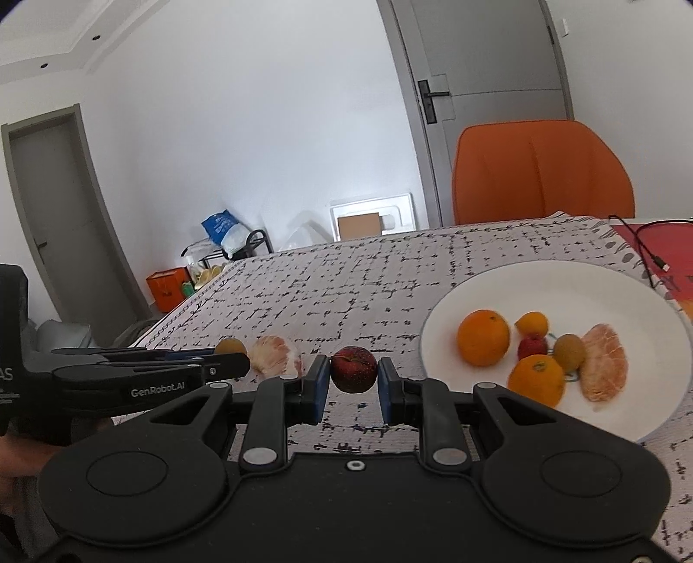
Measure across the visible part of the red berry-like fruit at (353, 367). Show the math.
Actual size ≈ 2.0 cm
Opposite edges: (353, 346), (353, 393)
Size in the image = 393 - 346 = 47 px
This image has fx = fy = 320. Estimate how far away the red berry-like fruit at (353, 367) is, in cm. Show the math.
Depth = focal length · actual size / size in the image = 320 · 2.0 / 47 = 13.6 cm
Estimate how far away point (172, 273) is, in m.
2.14
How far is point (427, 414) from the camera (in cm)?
7.5
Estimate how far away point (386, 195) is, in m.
1.70
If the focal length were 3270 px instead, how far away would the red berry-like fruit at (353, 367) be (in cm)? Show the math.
Depth = focal length · actual size / size in the image = 3270 · 2.0 / 47 = 139.1 cm
